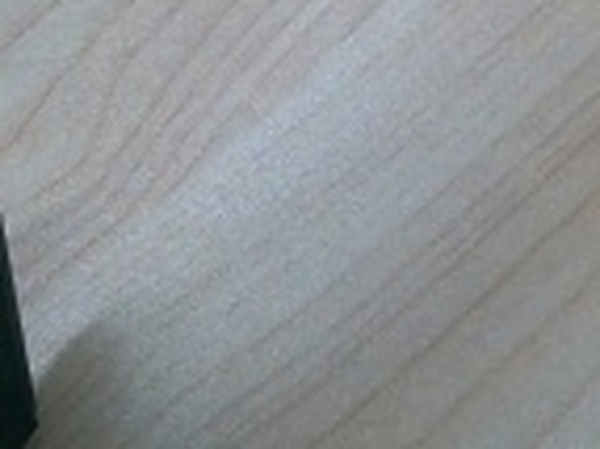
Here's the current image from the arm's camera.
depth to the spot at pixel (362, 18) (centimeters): 11.6
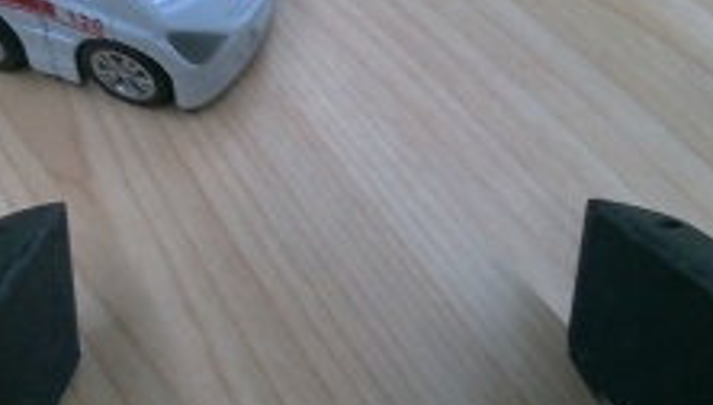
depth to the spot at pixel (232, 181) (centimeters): 11.6
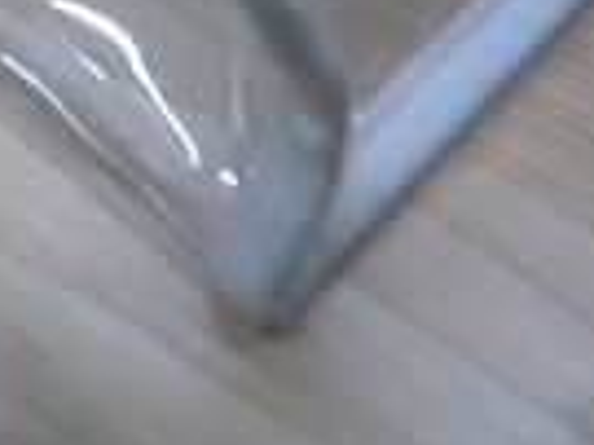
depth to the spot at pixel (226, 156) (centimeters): 12.4
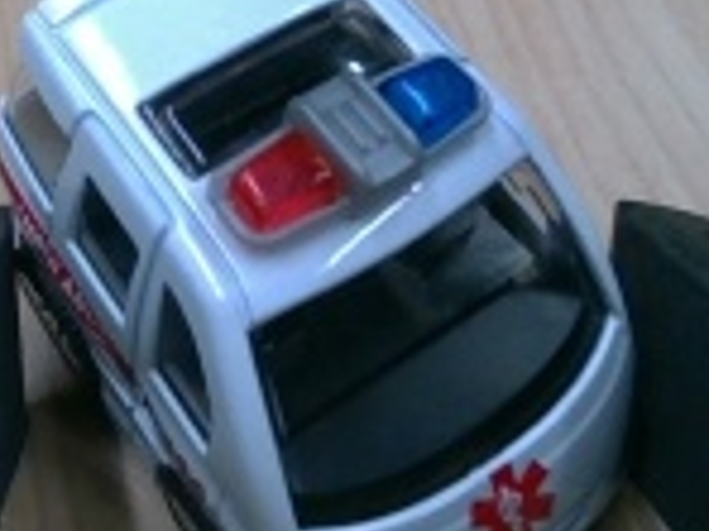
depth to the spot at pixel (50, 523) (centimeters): 10.0
